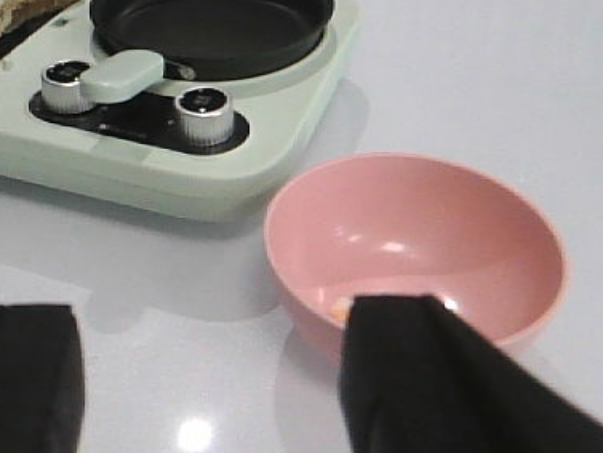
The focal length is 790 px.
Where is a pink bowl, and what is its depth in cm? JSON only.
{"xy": [410, 224], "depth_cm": 40.9}
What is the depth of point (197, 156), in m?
0.41
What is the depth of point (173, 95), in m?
0.47
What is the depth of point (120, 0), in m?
0.56
